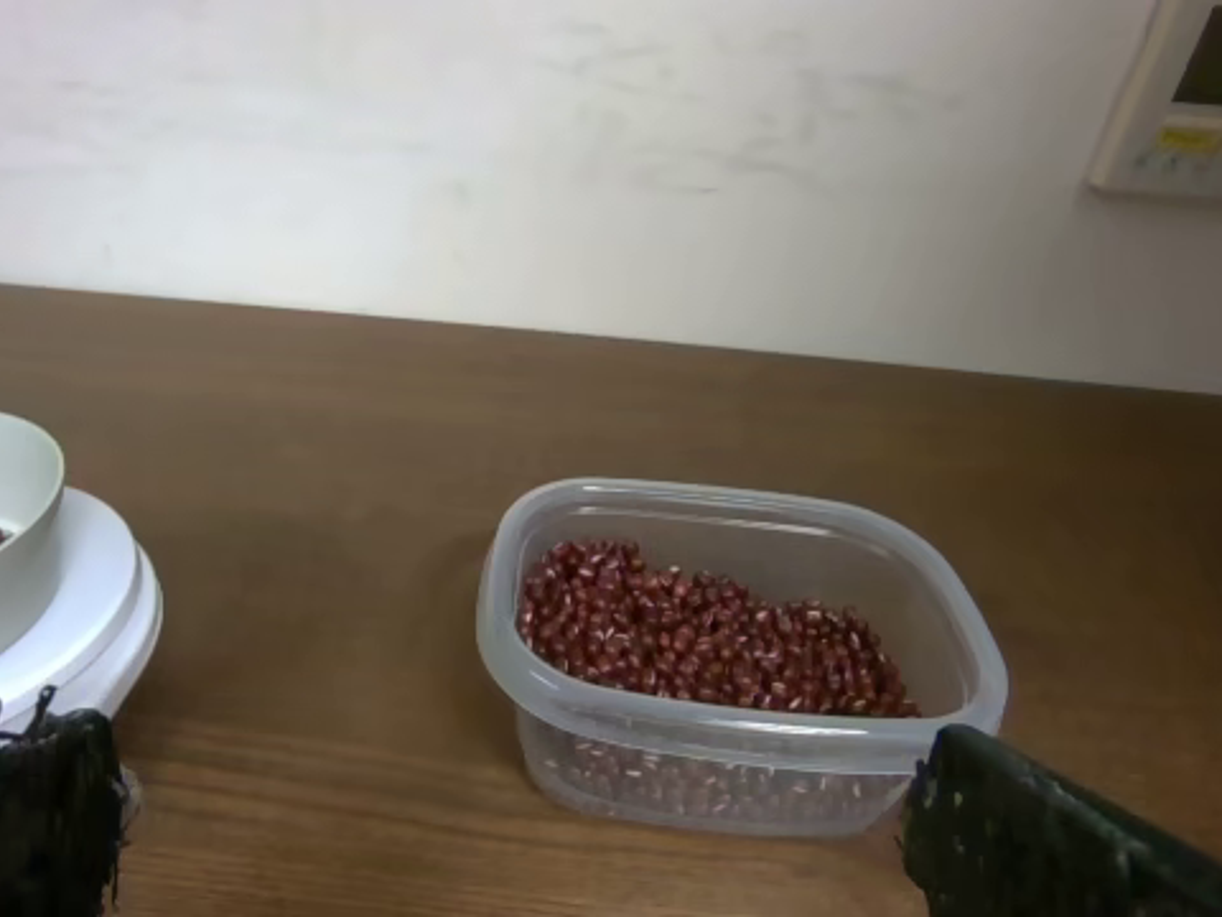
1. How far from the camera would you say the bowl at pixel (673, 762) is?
24.6 cm.
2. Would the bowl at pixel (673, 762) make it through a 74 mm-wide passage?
No.
